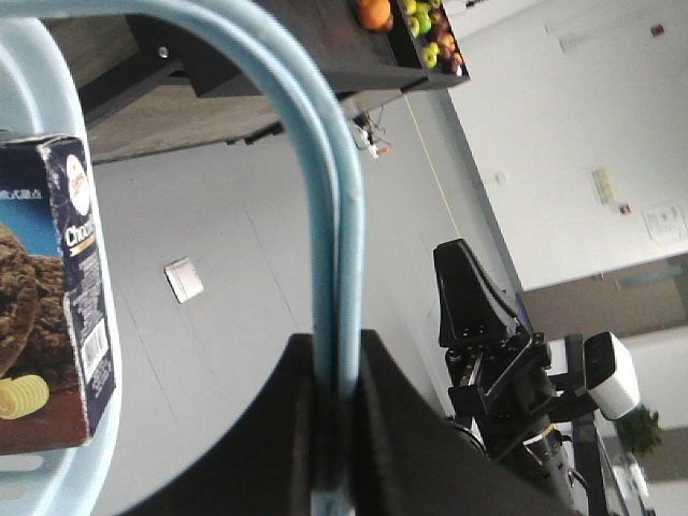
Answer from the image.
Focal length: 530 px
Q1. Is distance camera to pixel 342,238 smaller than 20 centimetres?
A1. yes

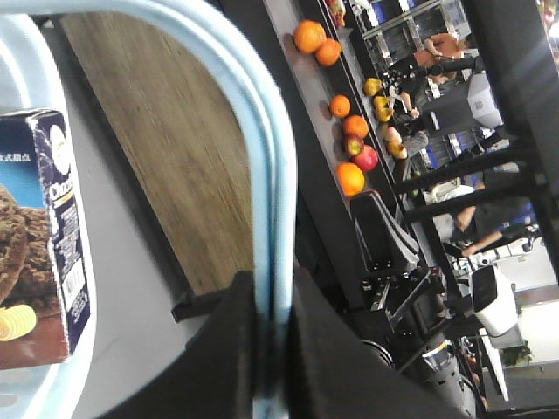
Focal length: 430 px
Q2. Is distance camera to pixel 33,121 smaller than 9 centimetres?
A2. no

